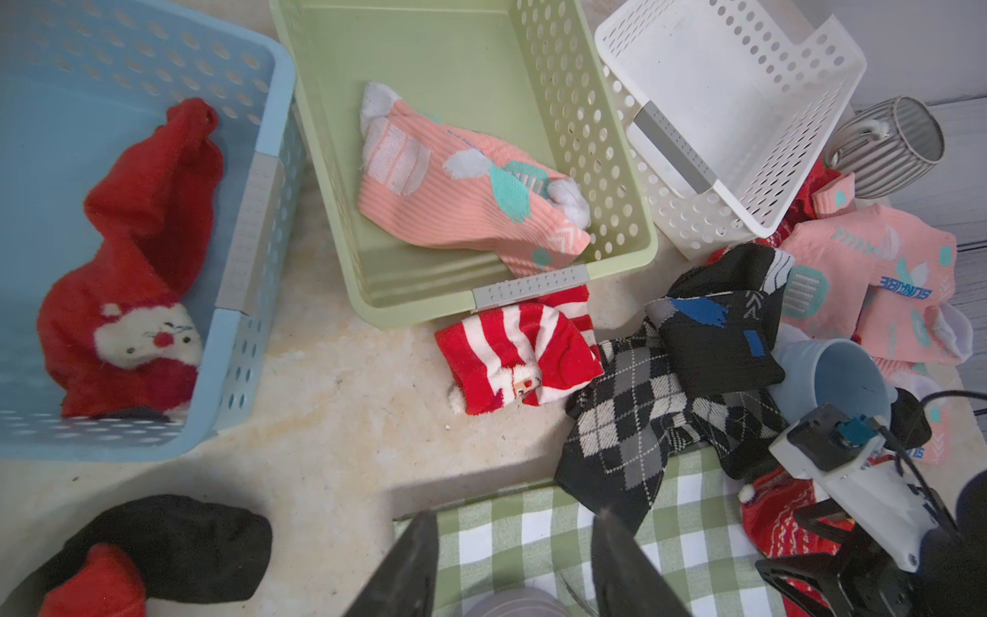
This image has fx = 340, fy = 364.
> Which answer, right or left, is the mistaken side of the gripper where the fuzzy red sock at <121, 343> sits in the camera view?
Right
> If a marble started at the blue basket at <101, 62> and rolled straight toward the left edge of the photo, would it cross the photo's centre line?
No
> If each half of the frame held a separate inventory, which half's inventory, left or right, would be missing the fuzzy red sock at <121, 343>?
Right
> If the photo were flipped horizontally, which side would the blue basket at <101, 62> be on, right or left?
Right
